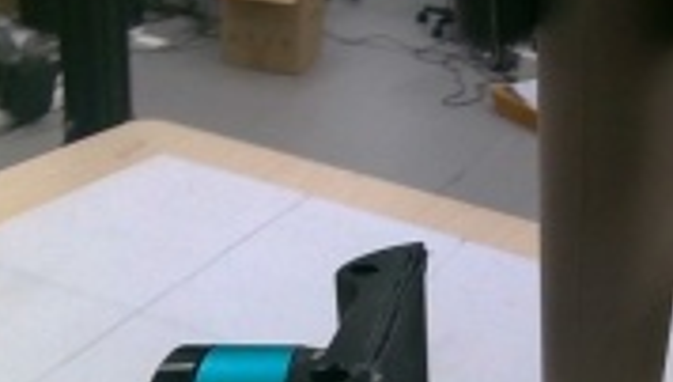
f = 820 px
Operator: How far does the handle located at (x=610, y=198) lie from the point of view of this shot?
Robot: 8 cm
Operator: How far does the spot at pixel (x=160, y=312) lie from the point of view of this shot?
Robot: 48 cm
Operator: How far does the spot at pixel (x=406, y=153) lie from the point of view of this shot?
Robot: 247 cm
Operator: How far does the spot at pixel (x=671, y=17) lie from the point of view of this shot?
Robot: 8 cm
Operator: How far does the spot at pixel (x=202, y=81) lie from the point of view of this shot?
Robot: 289 cm
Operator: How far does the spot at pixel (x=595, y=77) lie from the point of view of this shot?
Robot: 7 cm
